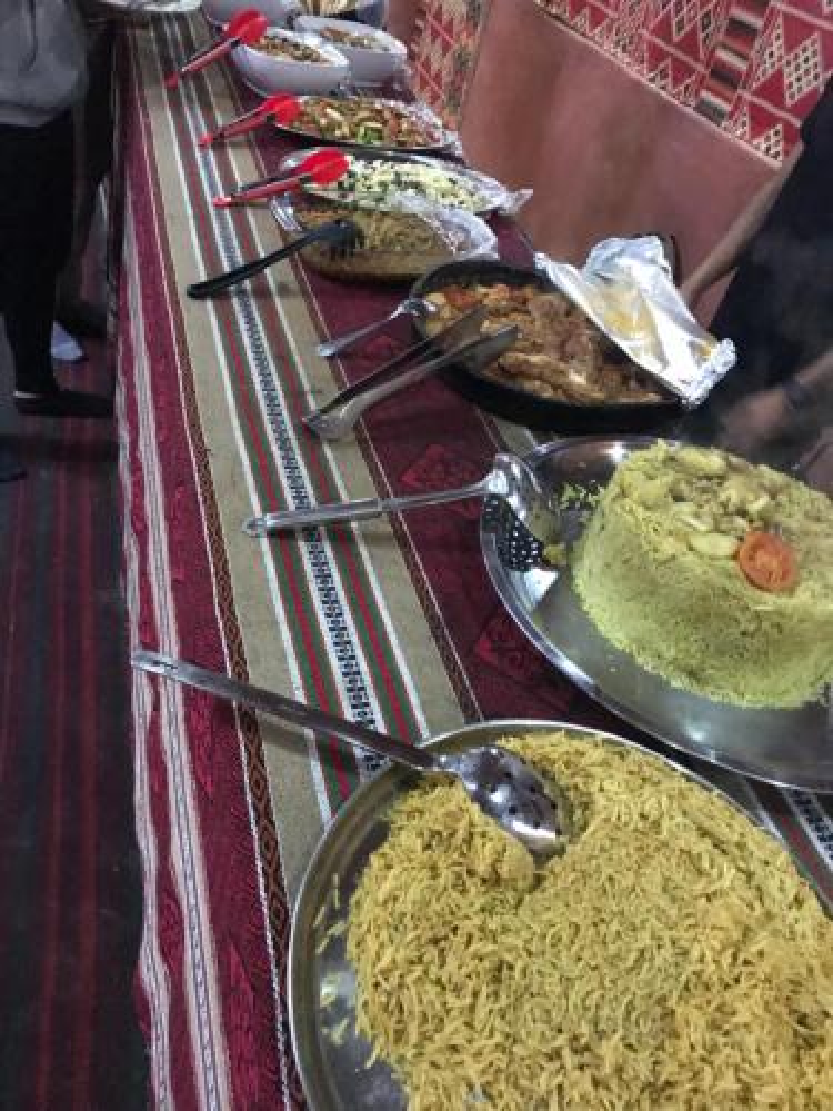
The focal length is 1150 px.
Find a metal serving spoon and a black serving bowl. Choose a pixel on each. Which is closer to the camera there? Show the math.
Metal serving spoon: at (472, 767), depth ~ 87.9 cm
Black serving bowl: at (518, 396), depth ~ 125.9 cm
Comparison: 87.9 < 125.9
Answer: metal serving spoon
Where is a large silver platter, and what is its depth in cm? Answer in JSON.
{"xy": [365, 154], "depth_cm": 178.6}
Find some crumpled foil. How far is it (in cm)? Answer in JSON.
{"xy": [645, 314], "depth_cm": 140.0}
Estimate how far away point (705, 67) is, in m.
1.92
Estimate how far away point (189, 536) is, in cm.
108.3
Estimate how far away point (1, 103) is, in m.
1.72
